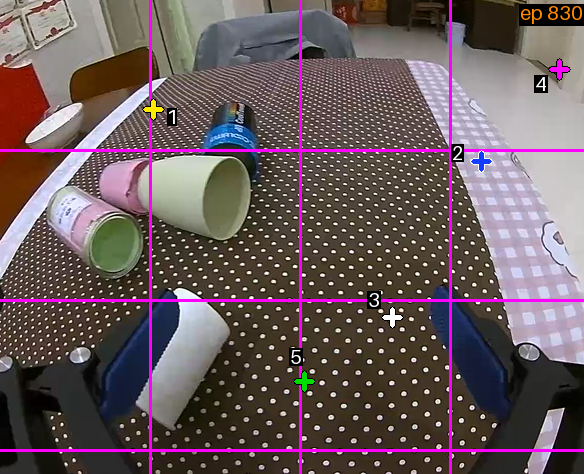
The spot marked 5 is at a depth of 207 mm.
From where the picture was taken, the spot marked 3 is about 230 mm away.
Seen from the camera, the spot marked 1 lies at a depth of 568 mm.
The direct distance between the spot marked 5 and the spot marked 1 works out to 590 mm.
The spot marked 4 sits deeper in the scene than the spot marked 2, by 1805 mm.
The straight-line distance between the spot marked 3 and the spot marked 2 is 246 mm.
